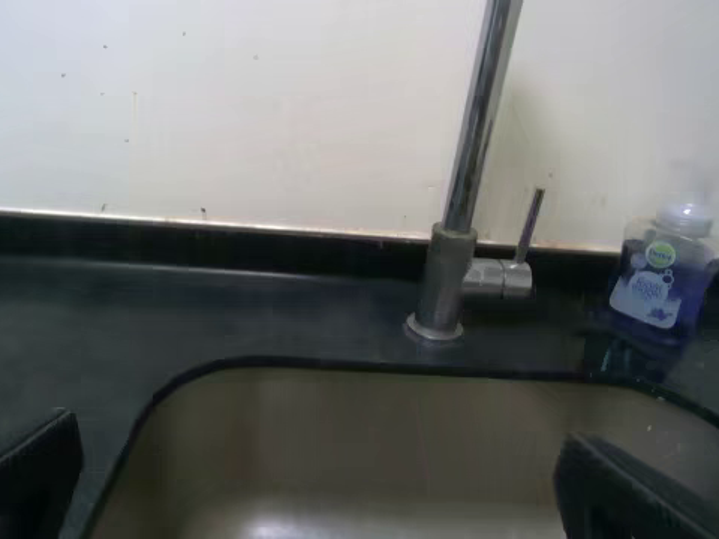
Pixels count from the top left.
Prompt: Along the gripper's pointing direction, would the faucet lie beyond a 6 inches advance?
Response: Yes

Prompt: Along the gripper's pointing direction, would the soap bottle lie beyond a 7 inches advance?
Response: Yes

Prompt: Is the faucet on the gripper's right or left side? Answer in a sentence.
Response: For the faucet, it's right.

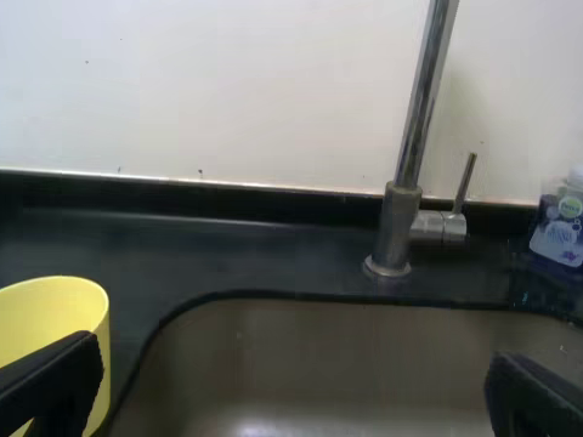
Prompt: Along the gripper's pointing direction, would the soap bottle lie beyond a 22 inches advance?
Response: No

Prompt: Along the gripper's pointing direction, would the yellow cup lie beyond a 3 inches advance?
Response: Yes

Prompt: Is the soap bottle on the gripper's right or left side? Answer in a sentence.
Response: For the soap bottle, it's right.

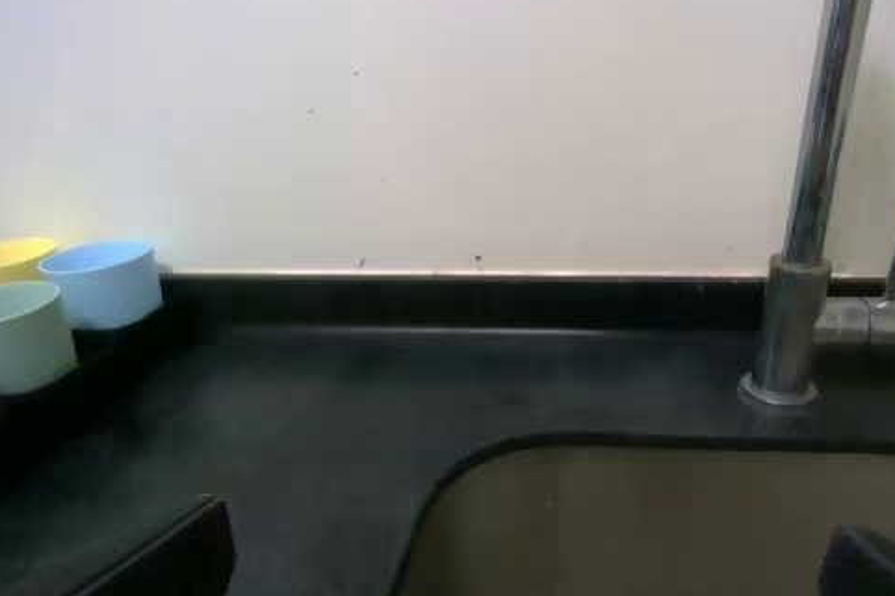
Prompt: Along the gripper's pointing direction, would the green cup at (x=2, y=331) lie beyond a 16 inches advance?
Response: No

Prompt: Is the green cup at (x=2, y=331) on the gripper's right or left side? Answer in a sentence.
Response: For the green cup at (x=2, y=331), it's left.

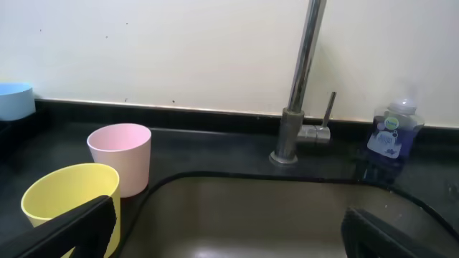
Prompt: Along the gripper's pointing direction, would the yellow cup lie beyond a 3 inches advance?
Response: Yes

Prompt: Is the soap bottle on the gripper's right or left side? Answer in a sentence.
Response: For the soap bottle, it's right.

